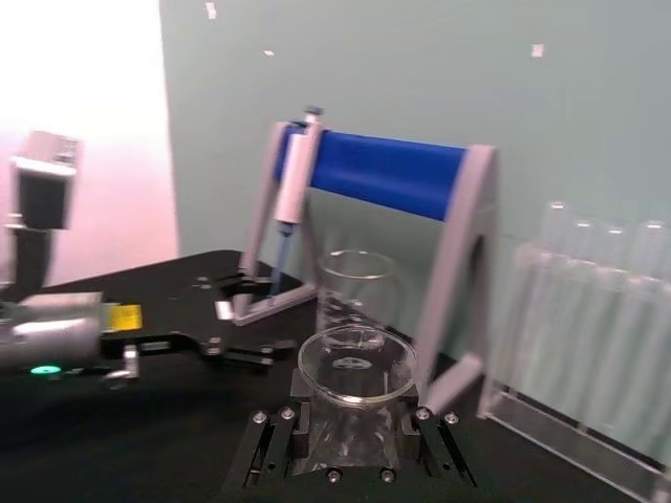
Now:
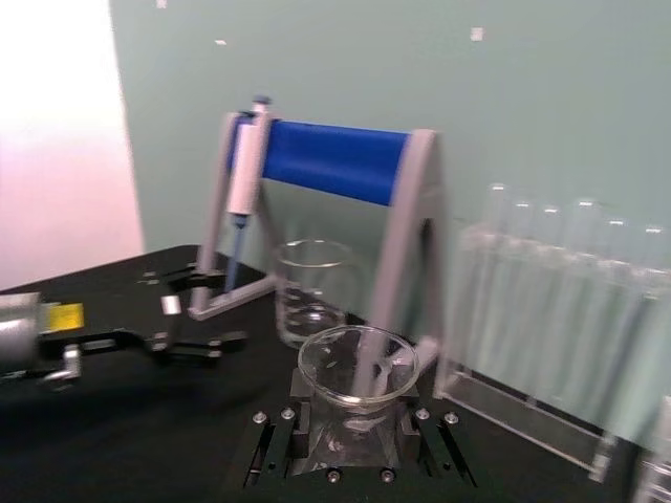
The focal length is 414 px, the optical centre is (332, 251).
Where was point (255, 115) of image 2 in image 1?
[306, 126]
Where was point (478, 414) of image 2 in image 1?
[525, 437]
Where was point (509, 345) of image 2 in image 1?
[557, 367]
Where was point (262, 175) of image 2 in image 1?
[310, 184]
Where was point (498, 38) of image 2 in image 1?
[561, 54]
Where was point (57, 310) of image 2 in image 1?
[117, 310]
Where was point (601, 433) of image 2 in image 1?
[660, 468]
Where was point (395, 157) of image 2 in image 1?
[452, 172]
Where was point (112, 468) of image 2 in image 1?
[160, 469]
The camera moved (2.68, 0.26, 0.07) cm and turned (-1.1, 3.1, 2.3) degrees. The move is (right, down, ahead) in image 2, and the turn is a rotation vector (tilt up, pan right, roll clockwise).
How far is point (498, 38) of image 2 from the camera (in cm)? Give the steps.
Match in image 1: (561, 54)
Lens distortion: small
Corrected for the turn = (561, 54) rotated by (1.1, -3.1, -2.3) degrees = (527, 41)
Disparity in x = 527 - 498 = 29 px
Pixels from centre = 527 - 332 = 195 px
Depth = (focal length * move right - pixels from centre * move ahead) / disparity = (414 * 2.68 - 195 * 0.07) / 29 = (1109.52 - 13.65) / 29 = 1095.87 / 29 = 37.8 cm
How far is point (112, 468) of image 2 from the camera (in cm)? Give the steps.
Match in image 1: (160, 469)
Lens distortion: small
Corrected for the turn = (160, 469) rotated by (1.1, -3.1, -2.3) degrees = (144, 471)
Disparity in x = 144 - 112 = 32 px
Pixels from centre = 144 - 332 = -188 px
Depth = (focal length * move right - pixels from centre * move ahead) / disparity = (414 * 2.68 - (-188) * 0.07) / 32 = (1109.52 - (-13.16)) / 32 = 1122.68 / 32 = 35.1 cm
